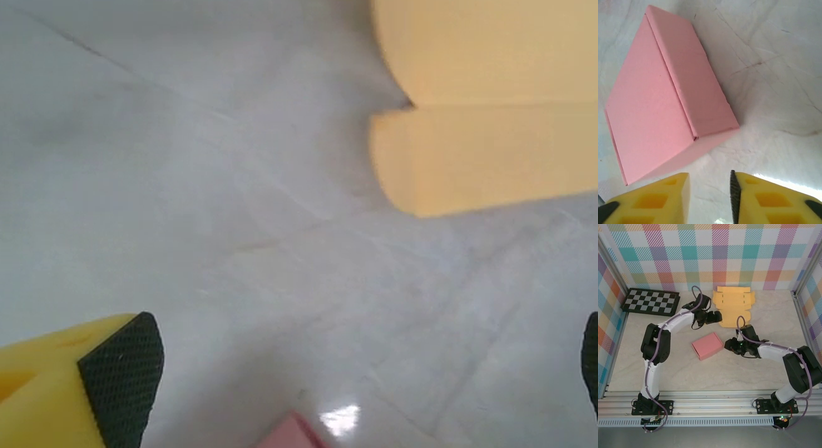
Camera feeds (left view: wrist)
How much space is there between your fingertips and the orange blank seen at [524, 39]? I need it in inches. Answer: ~6.0 inches
